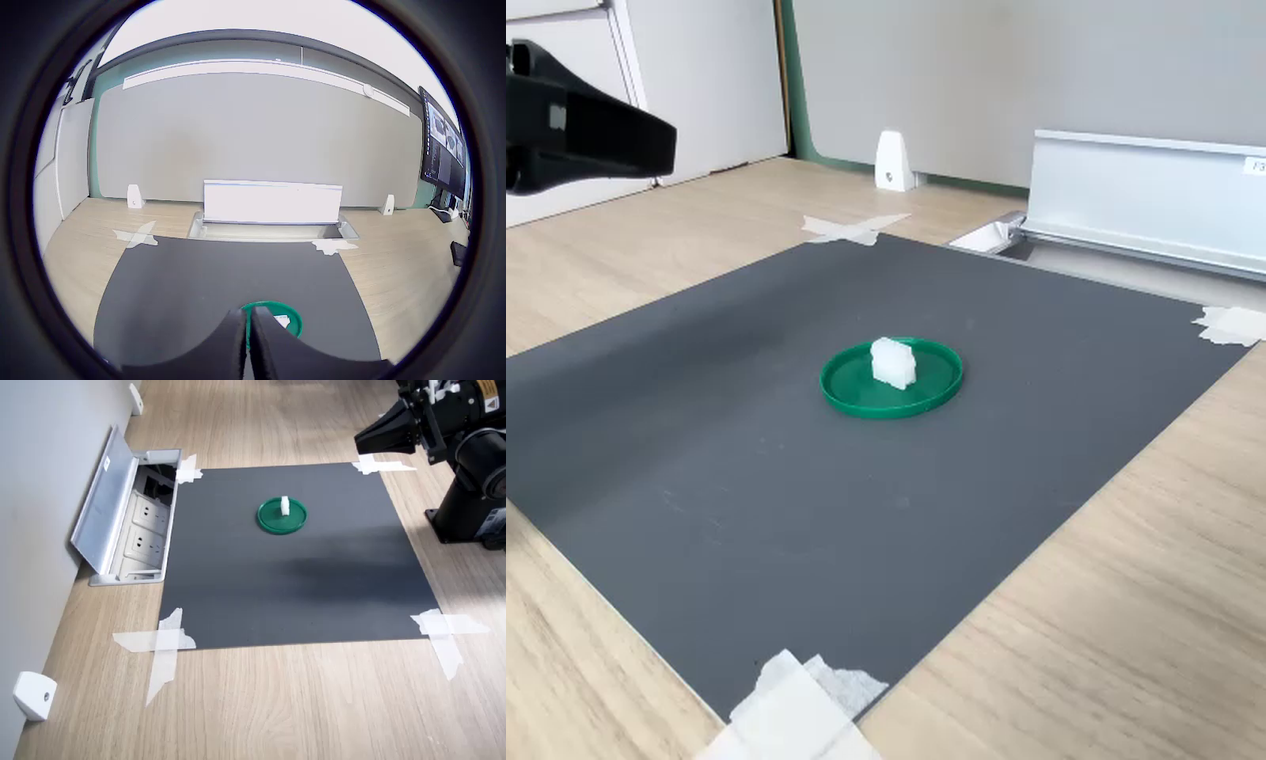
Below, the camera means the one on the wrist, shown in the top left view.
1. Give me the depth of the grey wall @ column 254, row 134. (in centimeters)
Roughly 45.7 cm from the viewpoint.
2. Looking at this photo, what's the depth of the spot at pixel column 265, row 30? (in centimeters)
About 34.1 cm from the camera.
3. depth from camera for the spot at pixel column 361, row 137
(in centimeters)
Close to 46.5 cm.
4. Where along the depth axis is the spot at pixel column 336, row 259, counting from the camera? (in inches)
Approximately 14.1 in.
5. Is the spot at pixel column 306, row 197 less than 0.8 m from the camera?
Yes
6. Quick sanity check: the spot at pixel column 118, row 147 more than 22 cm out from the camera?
Yes
